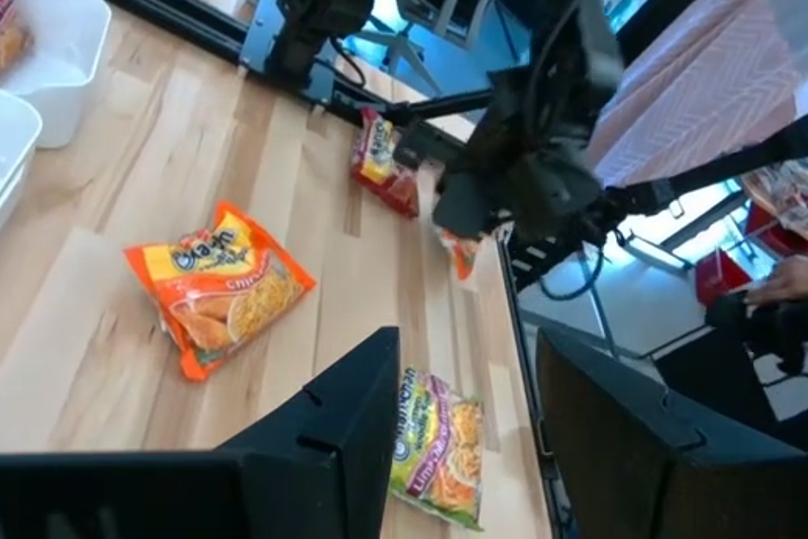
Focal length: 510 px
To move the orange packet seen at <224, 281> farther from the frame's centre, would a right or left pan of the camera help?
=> right
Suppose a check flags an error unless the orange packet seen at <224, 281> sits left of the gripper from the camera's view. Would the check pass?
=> yes
